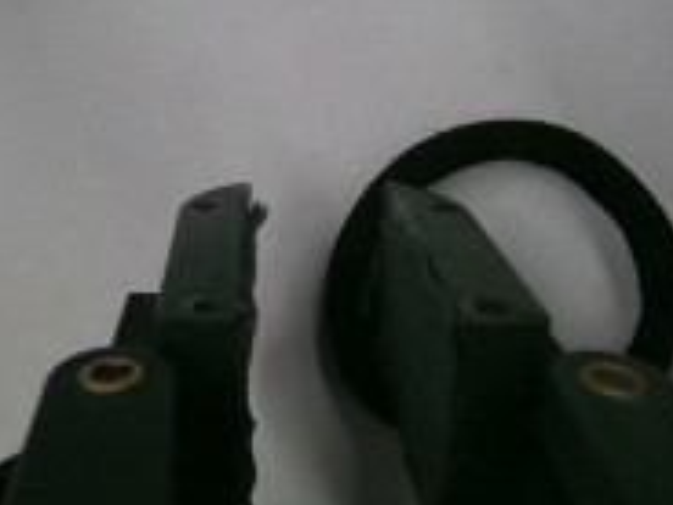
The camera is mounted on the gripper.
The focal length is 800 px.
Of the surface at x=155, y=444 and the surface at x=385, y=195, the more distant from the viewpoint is the surface at x=385, y=195.
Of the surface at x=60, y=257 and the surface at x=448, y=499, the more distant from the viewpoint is the surface at x=60, y=257.
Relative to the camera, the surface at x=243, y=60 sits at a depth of 13.0 centimeters.
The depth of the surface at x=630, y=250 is 11.6 centimeters.
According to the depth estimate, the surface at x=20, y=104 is 13.2 centimeters from the camera.
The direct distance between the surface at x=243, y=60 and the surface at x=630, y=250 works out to 6.6 centimeters.
